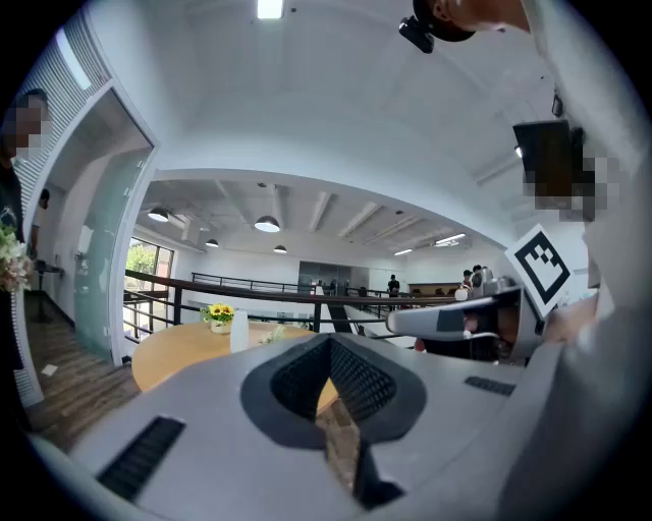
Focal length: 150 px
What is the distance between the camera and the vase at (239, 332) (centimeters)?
Maybe 49.6 cm.
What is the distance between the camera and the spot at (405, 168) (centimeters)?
Maybe 178.3 cm.
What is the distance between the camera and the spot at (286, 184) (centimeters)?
Maybe 154.8 cm.
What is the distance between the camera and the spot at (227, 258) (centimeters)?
Maybe 614.2 cm.
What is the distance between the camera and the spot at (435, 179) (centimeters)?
Maybe 191.1 cm.
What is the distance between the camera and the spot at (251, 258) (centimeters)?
Maybe 637.2 cm.
